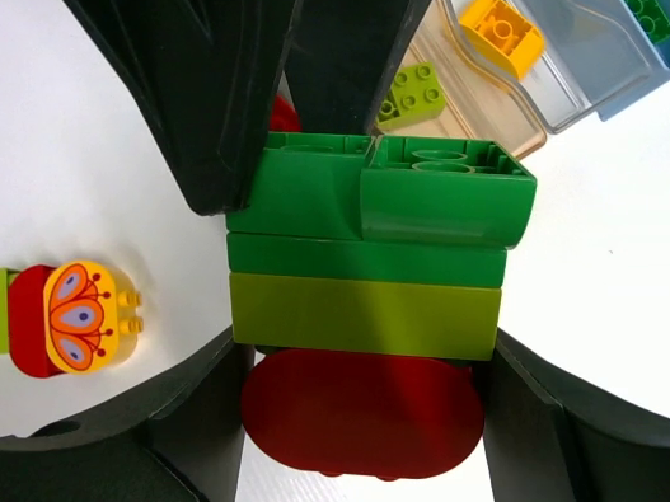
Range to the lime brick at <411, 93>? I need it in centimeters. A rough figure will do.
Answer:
32 centimeters, roughly.
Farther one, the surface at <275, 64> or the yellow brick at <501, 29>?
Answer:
The yellow brick at <501, 29> is further.
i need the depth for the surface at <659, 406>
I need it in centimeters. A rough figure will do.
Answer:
About 32 centimeters.
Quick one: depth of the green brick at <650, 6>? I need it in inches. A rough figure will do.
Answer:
About 13 inches.
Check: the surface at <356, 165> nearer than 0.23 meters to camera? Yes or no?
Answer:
yes
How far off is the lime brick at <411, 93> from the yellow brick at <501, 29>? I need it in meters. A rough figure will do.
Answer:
Roughly 0.08 meters.
